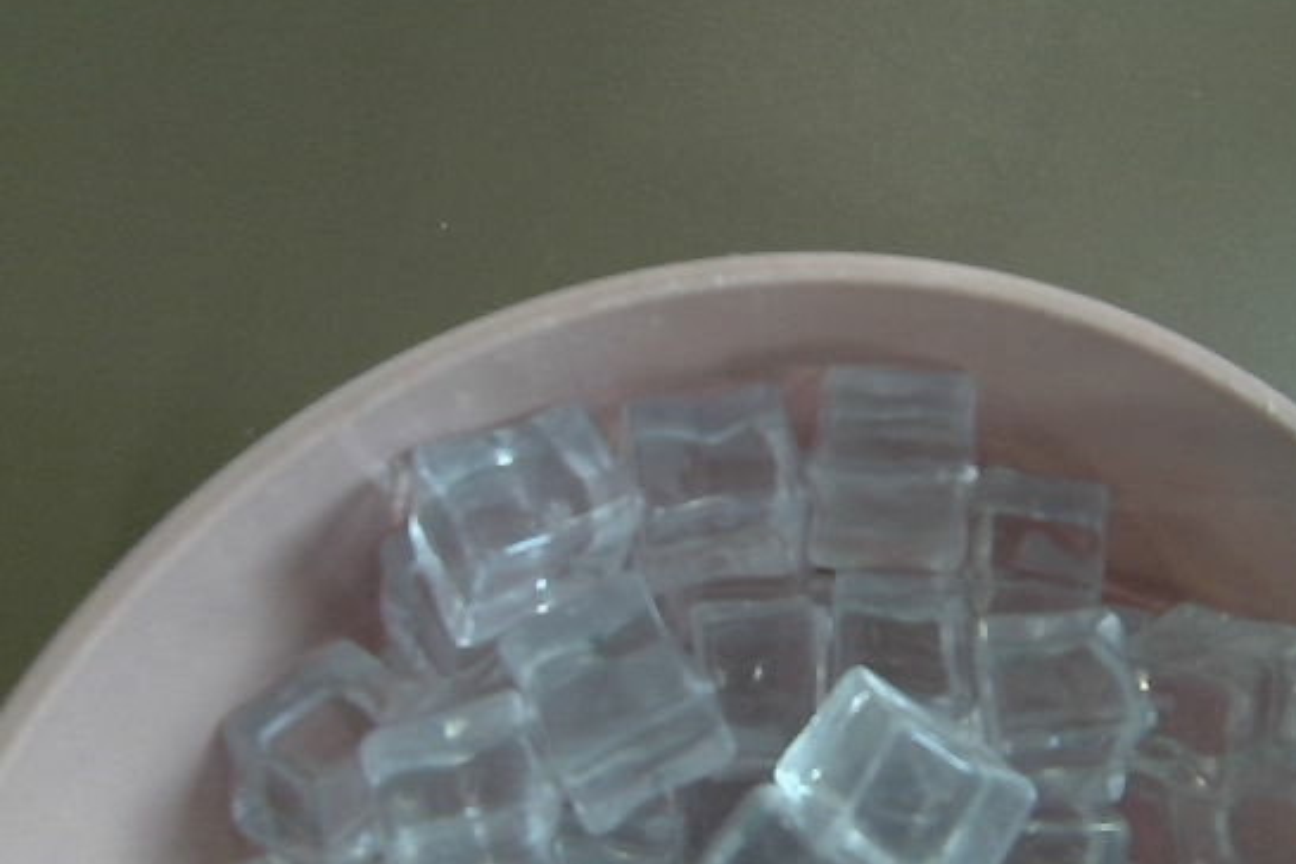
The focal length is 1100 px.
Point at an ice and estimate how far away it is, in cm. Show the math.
Position in the image: (898, 796)
Edge pixels: (801, 733), (1003, 858)
Size in pixels = √((1003 − 801)² + (858 − 733)²) = 238 px
Physical size ≈ 3.3 cm
Depth = focal length × physical size / size in pixels = 1100 × 3.3 / 238 = 15.3 cm
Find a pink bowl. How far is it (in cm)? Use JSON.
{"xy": [1247, 511], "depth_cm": 15.2}
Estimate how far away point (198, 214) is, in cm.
21.0
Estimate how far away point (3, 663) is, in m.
0.194
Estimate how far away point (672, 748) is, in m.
0.152
